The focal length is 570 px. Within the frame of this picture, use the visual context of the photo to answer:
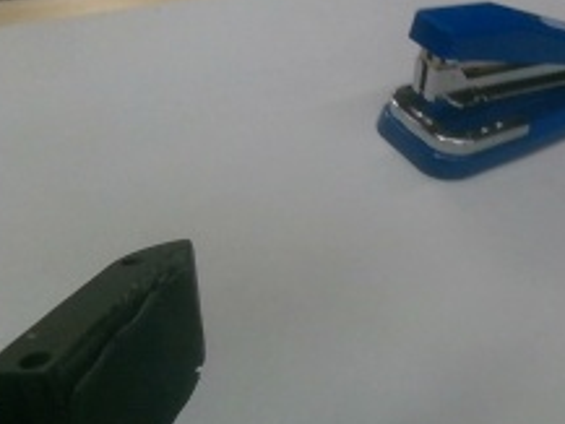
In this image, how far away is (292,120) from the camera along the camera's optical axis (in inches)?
10.51

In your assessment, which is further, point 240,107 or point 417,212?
point 240,107

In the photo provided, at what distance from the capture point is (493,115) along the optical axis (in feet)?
0.780

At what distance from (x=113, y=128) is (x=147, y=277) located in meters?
0.196

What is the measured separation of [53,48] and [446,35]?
0.215m

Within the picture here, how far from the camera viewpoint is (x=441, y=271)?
0.191 meters

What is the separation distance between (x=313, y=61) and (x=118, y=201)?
14.2 cm

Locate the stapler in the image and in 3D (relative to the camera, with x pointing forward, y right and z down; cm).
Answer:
[503, 84], at (23.9, 9.8, -5.7)

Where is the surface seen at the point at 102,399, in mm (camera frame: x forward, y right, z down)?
(69, -20, 22)

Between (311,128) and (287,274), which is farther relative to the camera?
(311,128)

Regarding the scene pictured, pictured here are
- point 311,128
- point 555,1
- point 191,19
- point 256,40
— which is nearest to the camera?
point 311,128

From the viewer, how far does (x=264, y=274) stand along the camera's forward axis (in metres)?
0.194

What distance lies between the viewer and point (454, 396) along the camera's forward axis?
0.155 metres

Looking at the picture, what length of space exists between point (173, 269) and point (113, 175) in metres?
0.163

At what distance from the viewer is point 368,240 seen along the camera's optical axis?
204 mm

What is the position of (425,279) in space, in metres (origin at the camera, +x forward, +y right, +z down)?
(0.189, 0.049, 0.023)

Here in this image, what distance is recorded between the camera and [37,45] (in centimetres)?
32.6

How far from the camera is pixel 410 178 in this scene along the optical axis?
0.759ft
